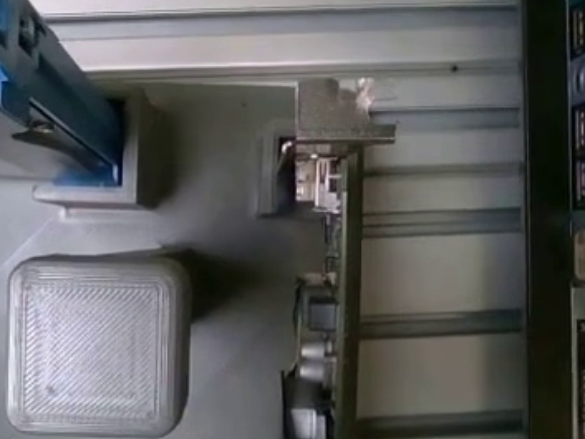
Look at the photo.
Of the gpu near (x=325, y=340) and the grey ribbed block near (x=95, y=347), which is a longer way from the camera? The gpu.
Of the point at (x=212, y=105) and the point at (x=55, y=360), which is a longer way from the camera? The point at (x=212, y=105).
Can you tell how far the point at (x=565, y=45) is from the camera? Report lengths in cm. Around 24.1 cm.
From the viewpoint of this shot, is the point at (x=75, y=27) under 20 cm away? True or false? False.
